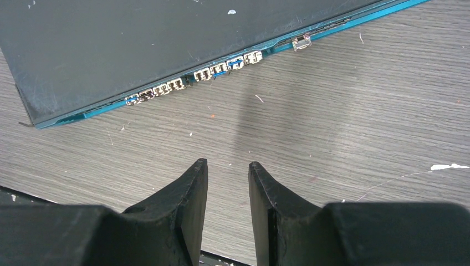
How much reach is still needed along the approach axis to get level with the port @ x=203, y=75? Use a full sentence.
The approach-axis offset between the TCP and the port @ x=203, y=75 is 3.1 in.
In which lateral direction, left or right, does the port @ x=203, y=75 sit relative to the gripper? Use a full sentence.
In the photo, the port @ x=203, y=75 is found to the left of the gripper.
